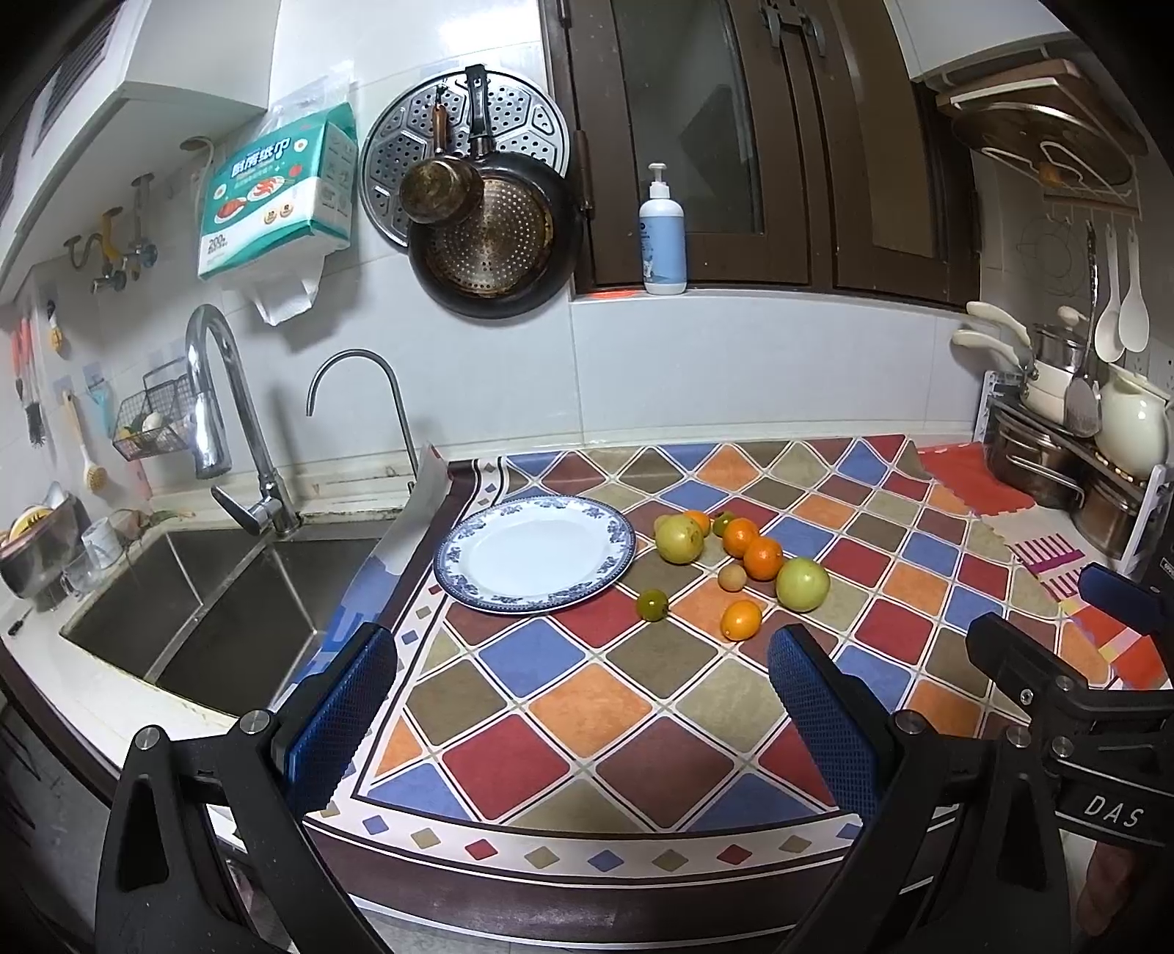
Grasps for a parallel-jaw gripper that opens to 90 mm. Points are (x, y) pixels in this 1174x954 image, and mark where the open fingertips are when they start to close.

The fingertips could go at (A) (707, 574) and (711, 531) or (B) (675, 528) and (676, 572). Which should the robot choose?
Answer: B

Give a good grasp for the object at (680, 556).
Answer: [[643, 539], [715, 557]]

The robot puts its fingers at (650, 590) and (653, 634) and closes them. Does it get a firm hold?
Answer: Yes

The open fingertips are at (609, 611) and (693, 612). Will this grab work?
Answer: Yes

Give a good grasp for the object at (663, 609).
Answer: [[617, 619], [684, 602]]

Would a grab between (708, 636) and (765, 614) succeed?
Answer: Yes

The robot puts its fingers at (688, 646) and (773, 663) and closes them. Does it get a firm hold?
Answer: No

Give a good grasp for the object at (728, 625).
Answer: [[700, 620], [779, 638]]

